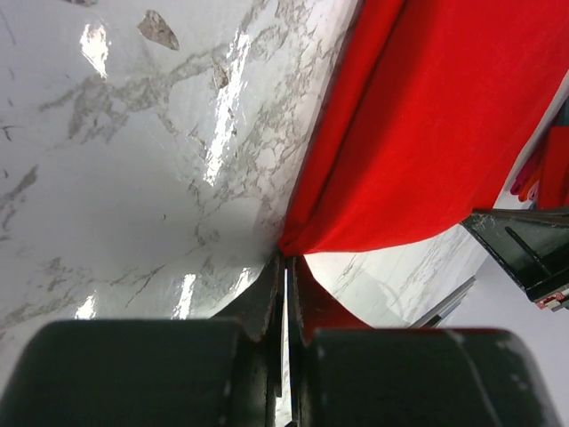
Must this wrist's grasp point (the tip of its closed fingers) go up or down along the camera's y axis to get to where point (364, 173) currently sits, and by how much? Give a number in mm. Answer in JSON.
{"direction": "up", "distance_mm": 35}

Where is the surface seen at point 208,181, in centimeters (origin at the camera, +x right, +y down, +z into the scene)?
(-2.4, -1.0, 10.3)

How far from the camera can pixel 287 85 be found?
0.342 ft

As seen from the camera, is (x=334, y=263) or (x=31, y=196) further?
(x=334, y=263)

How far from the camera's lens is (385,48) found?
0.118 m

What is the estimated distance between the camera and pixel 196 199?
0.341 ft

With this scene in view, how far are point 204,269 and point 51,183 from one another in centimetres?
6.0

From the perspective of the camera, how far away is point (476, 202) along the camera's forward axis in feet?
0.928

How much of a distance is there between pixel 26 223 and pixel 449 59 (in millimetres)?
153

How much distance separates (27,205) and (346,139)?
100mm

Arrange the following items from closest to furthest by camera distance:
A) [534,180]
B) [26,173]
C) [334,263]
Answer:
[26,173]
[334,263]
[534,180]

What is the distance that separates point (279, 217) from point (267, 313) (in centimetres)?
6.0

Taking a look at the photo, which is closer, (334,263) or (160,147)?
(160,147)

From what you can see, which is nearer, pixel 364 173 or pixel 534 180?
pixel 364 173

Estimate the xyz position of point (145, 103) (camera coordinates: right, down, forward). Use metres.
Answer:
(-0.033, -0.025, 0.078)

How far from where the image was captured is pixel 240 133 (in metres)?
0.102

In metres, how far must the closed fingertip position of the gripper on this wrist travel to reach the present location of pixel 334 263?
0.057

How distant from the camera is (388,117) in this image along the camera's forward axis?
0.414 ft

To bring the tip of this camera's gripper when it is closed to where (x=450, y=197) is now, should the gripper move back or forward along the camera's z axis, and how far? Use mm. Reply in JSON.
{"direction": "forward", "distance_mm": 81}

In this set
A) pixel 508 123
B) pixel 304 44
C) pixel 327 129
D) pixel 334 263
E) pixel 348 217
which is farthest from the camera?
pixel 508 123

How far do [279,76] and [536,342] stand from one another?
2.894 feet

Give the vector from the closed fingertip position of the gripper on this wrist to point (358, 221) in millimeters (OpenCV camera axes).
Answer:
(33, -16, 7)

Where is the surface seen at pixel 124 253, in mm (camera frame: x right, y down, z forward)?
(-46, 11, 96)

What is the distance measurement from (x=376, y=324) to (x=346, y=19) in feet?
1.012

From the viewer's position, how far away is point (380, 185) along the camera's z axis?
0.495ft

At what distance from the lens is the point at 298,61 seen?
10.2 cm

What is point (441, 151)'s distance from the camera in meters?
0.182
